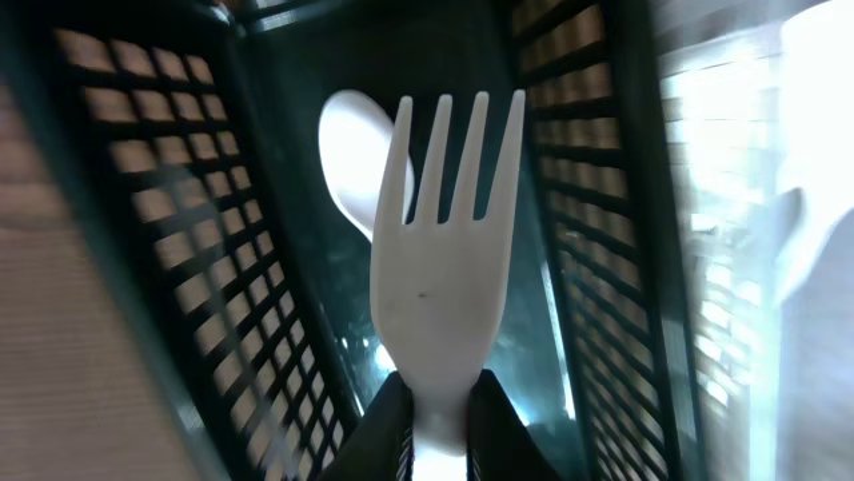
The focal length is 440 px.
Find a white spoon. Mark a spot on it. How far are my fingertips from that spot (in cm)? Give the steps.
Where the fingertips would meet: pixel (425, 395), depth ≈ 9.5 cm
White spoon: pixel (356, 127), depth ≈ 16.3 cm
Ahead = object depth − fingertip depth = 16.3 − 9.5 = 6.8 cm
Right of the fingertips ≈ -2.7 cm
Down from the fingertips ≈ -7.6 cm
Total distance = √(ahead² + right² + down²) = √(6.8² + (-2.7)² + (-7.6)²) = 10.5 cm
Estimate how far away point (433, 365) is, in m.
0.08
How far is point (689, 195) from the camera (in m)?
0.18
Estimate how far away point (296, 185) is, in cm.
17.1
